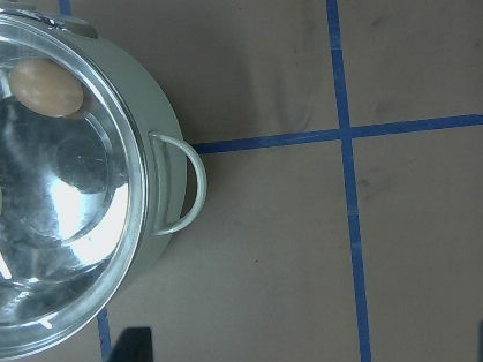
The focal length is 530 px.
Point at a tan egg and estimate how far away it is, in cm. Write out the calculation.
Pixel: (44, 87)
Opposite edges: (12, 70), (81, 105)
Apparent span = sqrt((81 - 12)**2 + (105 - 70)**2) = 77 px
True span ~ 5.4 cm
Distance = focal length * true span / apparent span = 530 * 5.4 / 77 = 37.2 cm
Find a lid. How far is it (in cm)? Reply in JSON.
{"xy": [23, 179], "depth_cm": 41.4}
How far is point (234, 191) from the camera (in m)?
0.489
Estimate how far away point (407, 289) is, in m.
0.487
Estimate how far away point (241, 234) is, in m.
0.492
